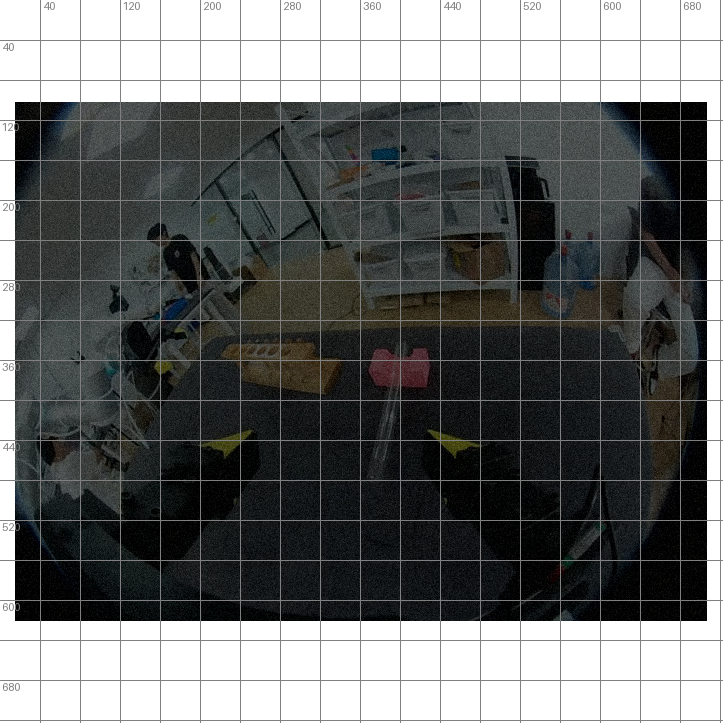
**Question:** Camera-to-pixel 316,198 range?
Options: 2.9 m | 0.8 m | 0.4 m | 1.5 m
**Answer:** 2.9 m

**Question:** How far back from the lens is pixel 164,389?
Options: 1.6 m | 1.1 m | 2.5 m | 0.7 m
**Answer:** 1.6 m

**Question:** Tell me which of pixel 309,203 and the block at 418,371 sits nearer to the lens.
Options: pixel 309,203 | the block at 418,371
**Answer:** the block at 418,371

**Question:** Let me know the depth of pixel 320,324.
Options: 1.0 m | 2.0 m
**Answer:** 2.0 m

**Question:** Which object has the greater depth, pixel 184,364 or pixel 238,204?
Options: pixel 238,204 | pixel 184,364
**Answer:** pixel 238,204

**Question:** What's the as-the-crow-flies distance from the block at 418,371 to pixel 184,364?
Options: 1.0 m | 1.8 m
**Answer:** 1.8 m

